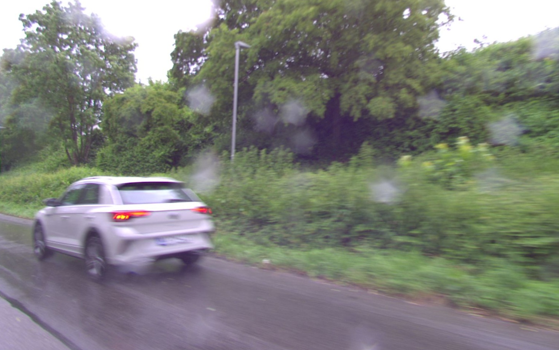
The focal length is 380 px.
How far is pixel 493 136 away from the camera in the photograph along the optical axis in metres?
12.2

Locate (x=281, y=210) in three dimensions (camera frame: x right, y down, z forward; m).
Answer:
(0.06, 0.73, 8.14)

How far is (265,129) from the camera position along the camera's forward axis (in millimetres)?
21893

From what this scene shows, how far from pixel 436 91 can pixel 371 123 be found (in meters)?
2.77

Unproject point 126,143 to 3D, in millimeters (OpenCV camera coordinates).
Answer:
(-10401, -2057, 26712)

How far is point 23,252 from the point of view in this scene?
855 centimetres

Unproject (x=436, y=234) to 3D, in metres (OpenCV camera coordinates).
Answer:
(2.41, 0.88, 5.74)

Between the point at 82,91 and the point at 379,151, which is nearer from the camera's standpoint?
the point at 379,151

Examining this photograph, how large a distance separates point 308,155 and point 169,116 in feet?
35.5

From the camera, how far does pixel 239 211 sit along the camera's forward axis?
5.26 metres

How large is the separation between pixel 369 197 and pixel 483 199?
5.74 ft

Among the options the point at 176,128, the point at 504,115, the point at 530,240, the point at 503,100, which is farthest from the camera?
the point at 176,128

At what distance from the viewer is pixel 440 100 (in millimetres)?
13793

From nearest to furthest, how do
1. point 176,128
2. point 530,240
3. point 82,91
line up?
point 530,240 → point 176,128 → point 82,91

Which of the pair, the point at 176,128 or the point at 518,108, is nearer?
the point at 518,108

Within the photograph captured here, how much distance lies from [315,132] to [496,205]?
15724 millimetres

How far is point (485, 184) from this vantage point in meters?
6.78

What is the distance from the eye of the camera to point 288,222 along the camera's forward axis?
24.9 feet

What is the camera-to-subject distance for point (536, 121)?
39.4 feet

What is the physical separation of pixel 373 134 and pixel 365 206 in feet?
31.2

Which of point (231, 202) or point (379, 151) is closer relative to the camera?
point (231, 202)

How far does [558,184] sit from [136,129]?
24892 mm

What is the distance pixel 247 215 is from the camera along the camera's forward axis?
17.5 ft
